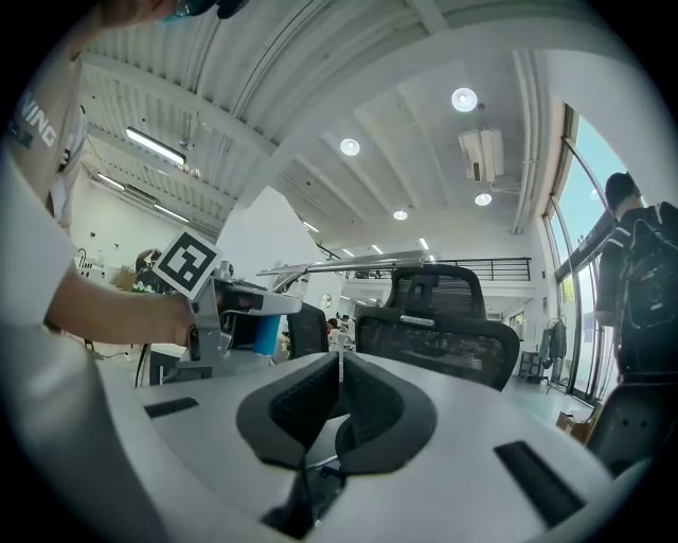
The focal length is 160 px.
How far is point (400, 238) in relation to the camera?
6263 mm

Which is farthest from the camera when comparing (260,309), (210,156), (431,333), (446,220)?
(446,220)

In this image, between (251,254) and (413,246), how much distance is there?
223.59 inches

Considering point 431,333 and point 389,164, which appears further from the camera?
point 389,164

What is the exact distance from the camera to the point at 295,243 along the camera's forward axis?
13.856 feet

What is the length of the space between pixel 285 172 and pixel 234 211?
146.28 inches

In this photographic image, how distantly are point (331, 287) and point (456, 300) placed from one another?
4.871m

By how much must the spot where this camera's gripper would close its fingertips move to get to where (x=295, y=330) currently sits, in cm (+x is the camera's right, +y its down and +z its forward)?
(-28.4, 30.3, 84.7)

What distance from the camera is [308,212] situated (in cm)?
649.8

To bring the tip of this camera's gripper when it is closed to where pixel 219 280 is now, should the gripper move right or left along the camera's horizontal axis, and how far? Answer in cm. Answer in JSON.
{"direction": "left", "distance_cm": 13.5}

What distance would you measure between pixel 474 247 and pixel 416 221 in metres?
2.383

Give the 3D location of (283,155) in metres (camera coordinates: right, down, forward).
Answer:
(-0.616, -1.256, 1.419)

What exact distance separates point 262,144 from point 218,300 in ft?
6.814

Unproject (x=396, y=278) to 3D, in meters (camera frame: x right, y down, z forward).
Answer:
(0.191, 0.017, 0.537)

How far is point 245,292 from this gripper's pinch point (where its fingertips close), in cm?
13.4

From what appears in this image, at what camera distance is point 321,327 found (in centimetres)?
69.0

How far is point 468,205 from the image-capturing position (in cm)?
454.7

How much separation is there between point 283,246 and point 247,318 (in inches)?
157.43

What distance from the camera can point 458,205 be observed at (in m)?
4.845

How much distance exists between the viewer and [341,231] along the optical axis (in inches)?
304.14

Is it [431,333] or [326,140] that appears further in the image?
[326,140]

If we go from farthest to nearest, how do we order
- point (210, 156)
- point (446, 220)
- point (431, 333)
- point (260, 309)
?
1. point (446, 220)
2. point (210, 156)
3. point (431, 333)
4. point (260, 309)

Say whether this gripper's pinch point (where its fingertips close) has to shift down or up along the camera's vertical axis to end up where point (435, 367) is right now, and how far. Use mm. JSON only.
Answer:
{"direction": "down", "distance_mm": 206}

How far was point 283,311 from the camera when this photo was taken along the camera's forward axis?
20.8 cm

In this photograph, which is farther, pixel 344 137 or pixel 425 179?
pixel 425 179

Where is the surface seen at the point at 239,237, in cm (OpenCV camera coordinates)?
(-196.5, -70.9, 276.1)

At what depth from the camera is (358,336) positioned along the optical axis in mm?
575
